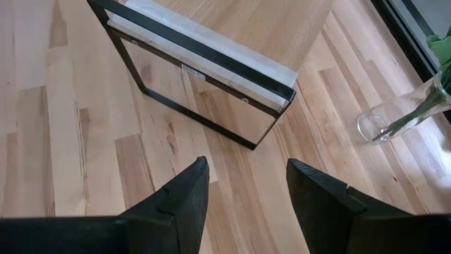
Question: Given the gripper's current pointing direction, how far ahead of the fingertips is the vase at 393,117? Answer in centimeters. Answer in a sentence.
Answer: Measured along the approach axis, the fingertips are short of the vase at 393,117 by 23.8 cm.

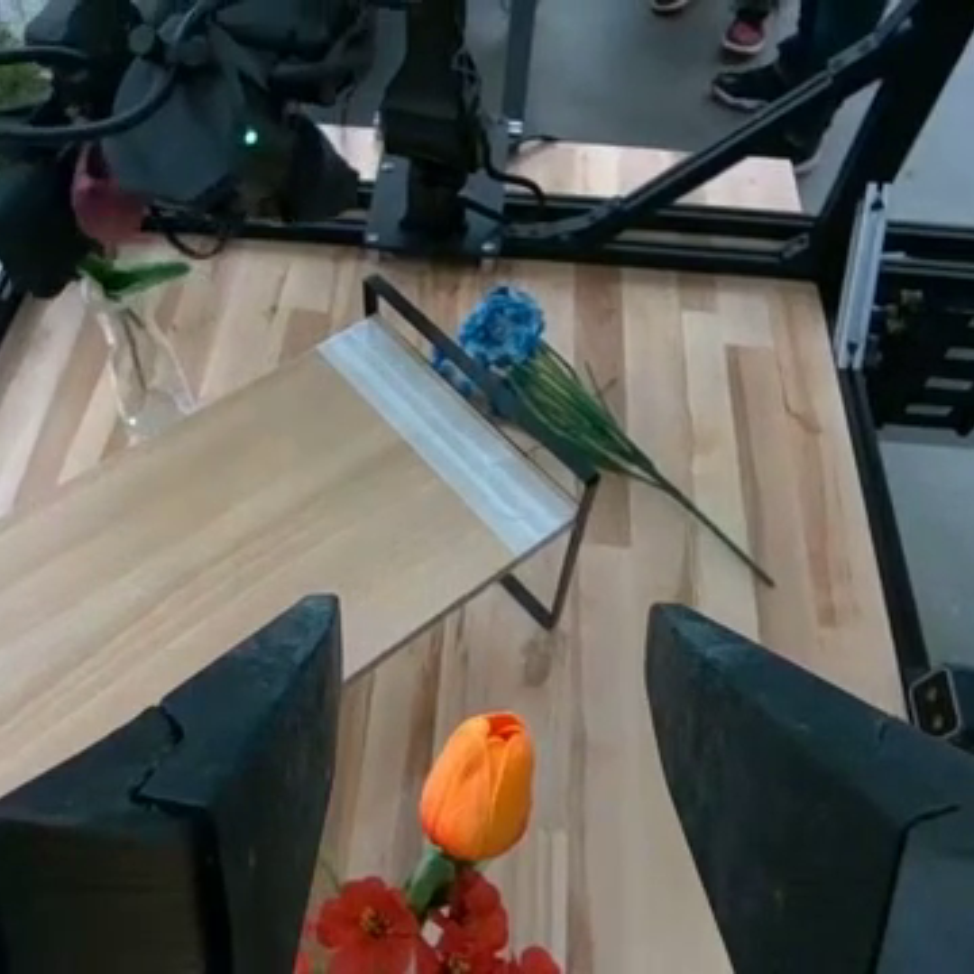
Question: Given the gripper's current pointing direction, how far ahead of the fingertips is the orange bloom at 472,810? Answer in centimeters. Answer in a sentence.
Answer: Measured along the approach axis, the fingertips are short of the orange bloom at 472,810 by 11.3 cm.

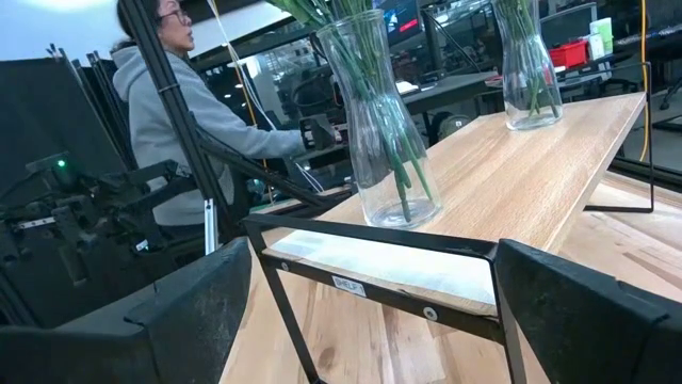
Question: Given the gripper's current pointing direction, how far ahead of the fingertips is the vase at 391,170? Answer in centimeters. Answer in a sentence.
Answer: Measured along the approach axis, the fingertips are short of the vase at 391,170 by 13.7 cm.

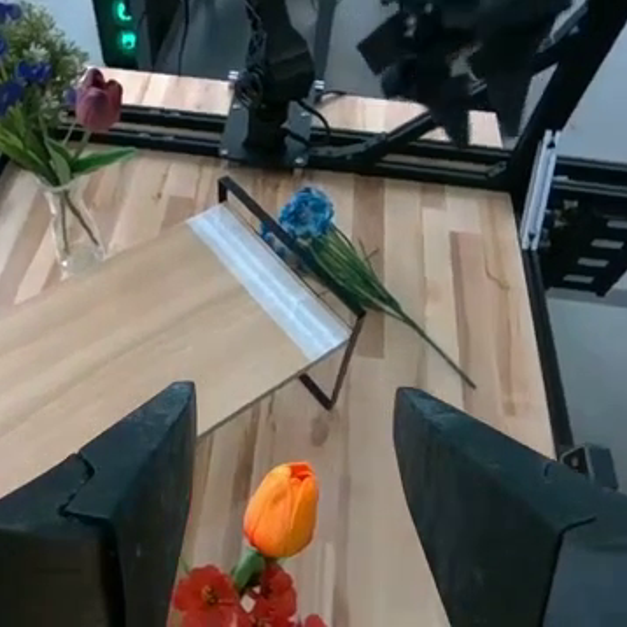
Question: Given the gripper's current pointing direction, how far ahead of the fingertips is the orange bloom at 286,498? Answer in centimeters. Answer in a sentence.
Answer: Measured along the approach axis, the fingertips are short of the orange bloom at 286,498 by 11.6 cm.

